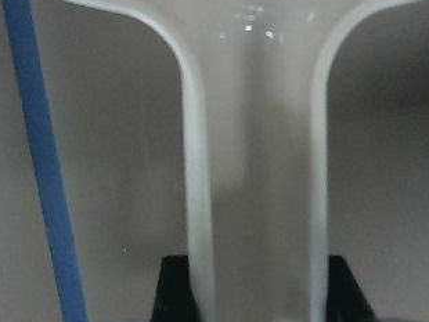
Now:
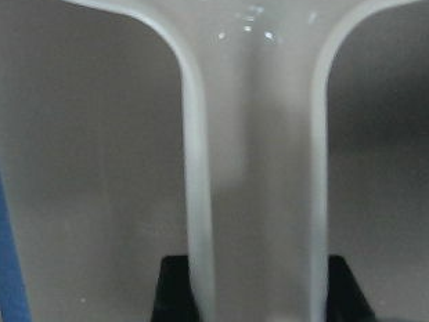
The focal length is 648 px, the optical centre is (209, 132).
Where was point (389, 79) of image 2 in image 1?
[402, 54]
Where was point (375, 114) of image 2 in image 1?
[390, 86]
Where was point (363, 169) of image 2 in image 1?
[378, 137]
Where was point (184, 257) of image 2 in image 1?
on the gripper
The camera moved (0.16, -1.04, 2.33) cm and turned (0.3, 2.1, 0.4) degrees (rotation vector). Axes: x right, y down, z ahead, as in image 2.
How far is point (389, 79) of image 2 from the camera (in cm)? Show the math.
In image 1: (402, 54)
Lens distortion: small
Corrected for the turn = (402, 54) rotated by (-0.3, -2.1, -0.4) degrees = (376, 57)
Disparity in y = 57 - 79 = -22 px
Pixels from centre = 57 - 132 = -75 px
Depth = (focal length × move down - pixels from centre × move ahead) / disparity = (648 × (-1.04) - (-75) × 2.33) / (-22) = (-673.92 - (-174.75)) / (-22) = -499.17 / (-22) = 22.7 cm
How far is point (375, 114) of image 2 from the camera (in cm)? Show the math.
In image 1: (390, 86)
Lens distortion: small
Corrected for the turn = (390, 86) rotated by (-0.3, -2.1, -0.4) degrees = (364, 89)
Disparity in y = 89 - 114 = -25 px
Pixels from centre = 89 - 132 = -43 px
Depth = (focal length × move down - pixels from centre × move ahead) / disparity = (648 × (-1.04) - (-43) × 2.33) / (-25) = (-673.92 - (-100.19)) / (-25) = -573.73 / (-25) = 22.9 cm
